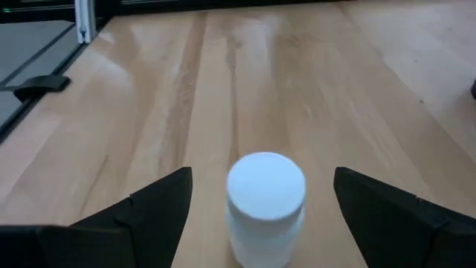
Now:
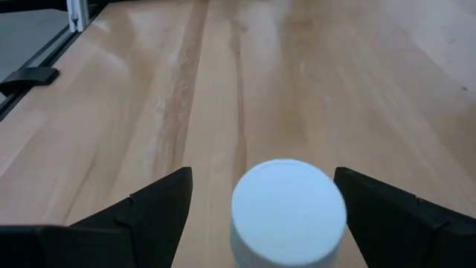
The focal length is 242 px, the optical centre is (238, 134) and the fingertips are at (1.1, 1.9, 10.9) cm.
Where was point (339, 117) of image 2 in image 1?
[319, 127]
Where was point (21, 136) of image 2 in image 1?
[38, 138]
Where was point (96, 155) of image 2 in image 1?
[107, 156]
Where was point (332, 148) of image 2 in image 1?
[311, 153]
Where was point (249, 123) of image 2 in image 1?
[242, 129]
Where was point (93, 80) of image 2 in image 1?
[102, 88]
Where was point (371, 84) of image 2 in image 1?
[347, 98]
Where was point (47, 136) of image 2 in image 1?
[63, 138]
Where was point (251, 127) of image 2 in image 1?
[243, 133]
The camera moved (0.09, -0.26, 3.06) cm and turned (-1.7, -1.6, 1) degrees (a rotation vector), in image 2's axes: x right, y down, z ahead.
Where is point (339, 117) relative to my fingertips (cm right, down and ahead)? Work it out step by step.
Match in image 1: (319, 127)
Lens distortion: small, but the parallax is too slight for a reliable depth
Depth ~ 19.1 cm
Right of the camera = (x - centre x) * depth / focal length = (339 - 238) * 19.1 / 242 = 8.0 cm
Down from the camera = (y - centre y) * depth / focal length = (117 - 134) * 19.1 / 242 = -1.3 cm
Offset = (right, down, depth) - fingertips = (8.0, -1.3, 19.1) - (1.1, 1.9, 10.9) = (6.9, -3.2, 8.2) cm
Between the fingers? no
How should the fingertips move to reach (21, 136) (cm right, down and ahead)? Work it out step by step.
Match in image 1: (38, 138)
Lens distortion: small
Without the rotation = (38, 138) rotated by (1.7, 1.6, -1) degrees = (49, 134)
Shift in x = 49 - 21 = 28 px
Pixels from centre = 49 - 238 = -189 px
Depth = (focal length * move right - pixels from centre * move ahead) / shift = (242 * 0.09 - (-189) * 3.06) / 28 = (21.78 - (-578.34)) / 28 = 600.12 / 28 = 21.4 cm
Right of the camera ~ -19.5 cm
Down from the camera ~ 0.1 cm
Offset = (right, down, depth) - fingertips = (-19.5, 0.1, 21.4) - (1.1, 1.9, 10.9) = (-20.6, -1.8, 10.5) cm
Between the fingers? no
